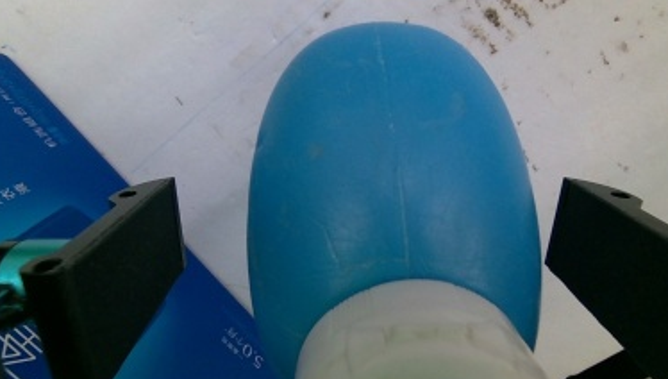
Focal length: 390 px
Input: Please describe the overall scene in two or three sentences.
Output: A rounded blue bottle with a whitish cap lies between the two black jaws of a gripper. A flat, blue printed item is partly visible on the left. Both rest on a pale surface marked with scattered brown specks.
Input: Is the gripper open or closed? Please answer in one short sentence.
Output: The gripper is open.
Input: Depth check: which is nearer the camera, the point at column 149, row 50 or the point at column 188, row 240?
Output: Looks like the point at column 149, row 50.
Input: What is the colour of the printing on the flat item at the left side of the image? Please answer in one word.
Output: White
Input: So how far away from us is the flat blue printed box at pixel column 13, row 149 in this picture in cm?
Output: That's 17.2 centimeters.
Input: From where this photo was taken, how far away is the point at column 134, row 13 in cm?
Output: Its depth is about 20.0 centimeters.
